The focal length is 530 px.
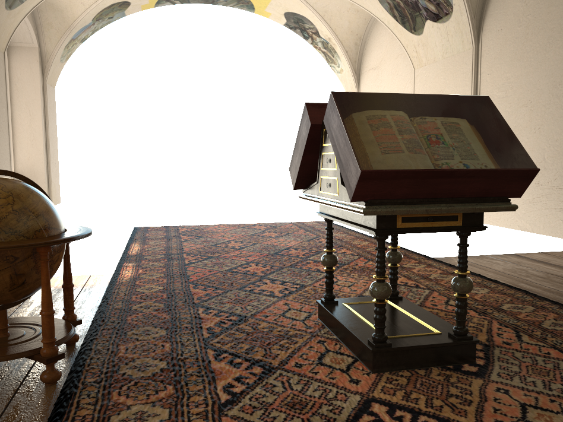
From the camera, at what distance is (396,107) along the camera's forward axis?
12.1ft

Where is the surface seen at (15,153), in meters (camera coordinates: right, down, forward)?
(-8.72, -1.89, 17.39)

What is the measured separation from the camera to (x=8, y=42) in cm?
1319

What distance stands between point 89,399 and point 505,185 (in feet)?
9.85

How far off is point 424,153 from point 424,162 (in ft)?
0.29

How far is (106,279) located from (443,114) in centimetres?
478

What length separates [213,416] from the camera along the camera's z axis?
302 cm

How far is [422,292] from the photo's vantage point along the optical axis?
5.82 meters

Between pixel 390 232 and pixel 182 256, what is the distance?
17.2ft

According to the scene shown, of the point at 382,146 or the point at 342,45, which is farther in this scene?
the point at 342,45

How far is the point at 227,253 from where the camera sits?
27.6 ft

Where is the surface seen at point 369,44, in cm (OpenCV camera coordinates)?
(318, -603, 1913)

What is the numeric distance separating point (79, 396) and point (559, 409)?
2906 millimetres

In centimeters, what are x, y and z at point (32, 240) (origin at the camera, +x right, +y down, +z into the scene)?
(-162, 19, 345)

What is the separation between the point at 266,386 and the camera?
3.43m

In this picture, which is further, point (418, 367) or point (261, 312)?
point (261, 312)

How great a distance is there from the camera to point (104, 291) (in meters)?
6.10

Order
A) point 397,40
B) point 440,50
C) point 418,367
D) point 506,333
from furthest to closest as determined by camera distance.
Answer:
point 397,40 → point 440,50 → point 506,333 → point 418,367

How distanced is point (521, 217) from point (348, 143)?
9.09 meters

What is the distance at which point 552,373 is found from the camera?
3.59m

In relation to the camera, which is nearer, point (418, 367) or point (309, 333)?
point (418, 367)

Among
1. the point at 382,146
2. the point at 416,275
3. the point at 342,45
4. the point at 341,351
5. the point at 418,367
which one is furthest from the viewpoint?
the point at 342,45

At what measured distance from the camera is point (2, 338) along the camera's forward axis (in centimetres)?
378
